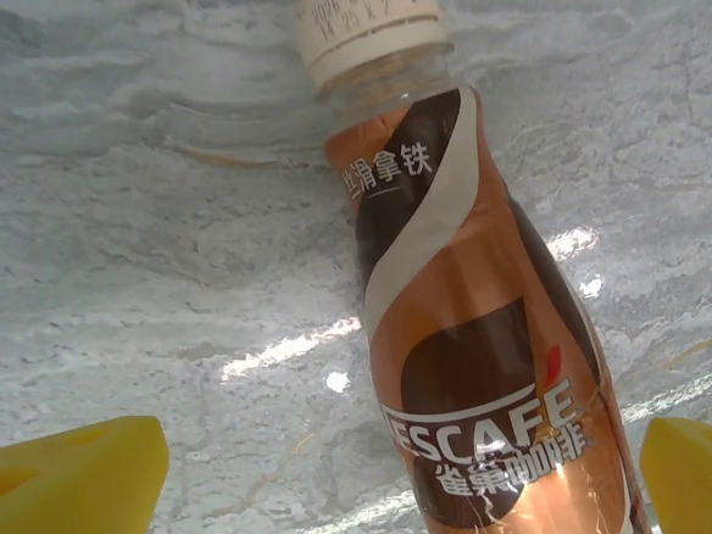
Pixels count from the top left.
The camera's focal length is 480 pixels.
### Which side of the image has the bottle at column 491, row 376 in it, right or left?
Right

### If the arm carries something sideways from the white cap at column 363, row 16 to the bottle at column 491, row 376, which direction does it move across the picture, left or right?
Right

